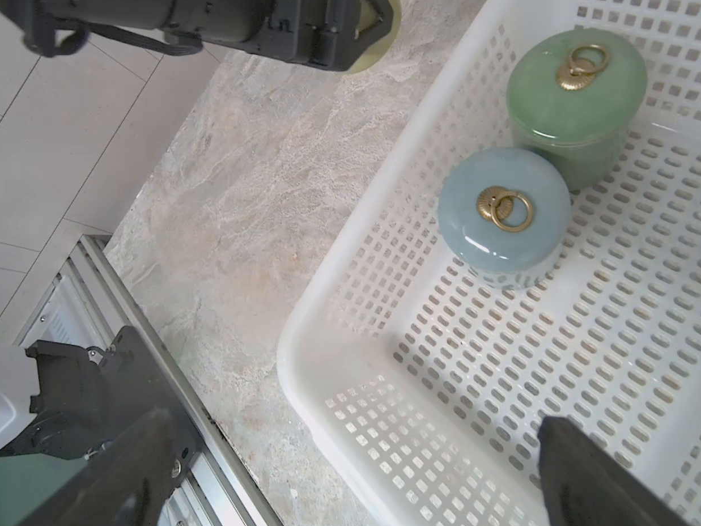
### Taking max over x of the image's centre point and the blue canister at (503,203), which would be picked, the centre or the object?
the object

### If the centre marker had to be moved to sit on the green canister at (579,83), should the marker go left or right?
right

